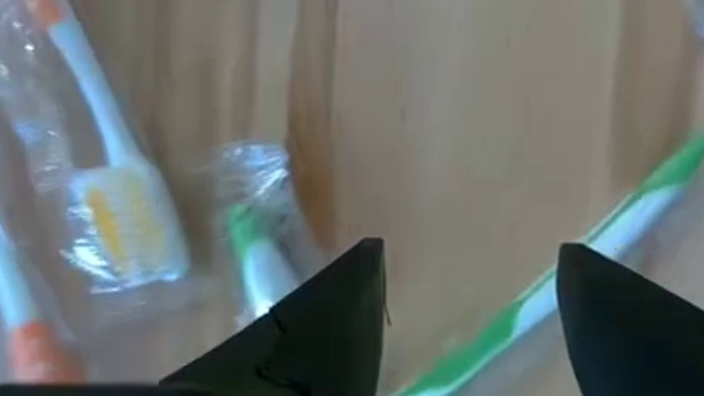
Determine whether the green toothbrush at (642, 207) is positioned to the right of the gripper in the frame. Return JSON.
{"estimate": true}
how far ahead along the gripper direction is the green toothbrush at (642, 207)
Report lengths in centimetres. Return JSON.
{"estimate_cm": 6.4}
